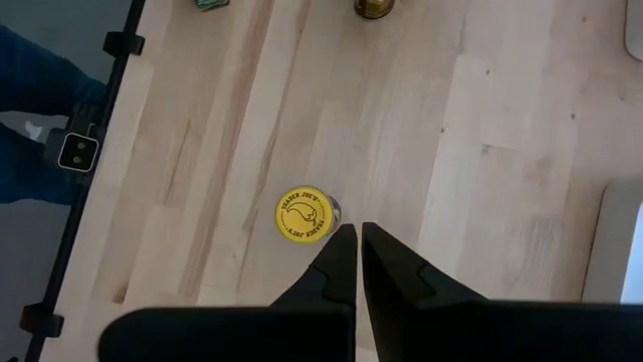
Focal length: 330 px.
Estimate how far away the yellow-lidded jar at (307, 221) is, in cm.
27.7
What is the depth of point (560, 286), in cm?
33.5
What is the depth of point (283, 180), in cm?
38.9
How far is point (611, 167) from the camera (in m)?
0.34
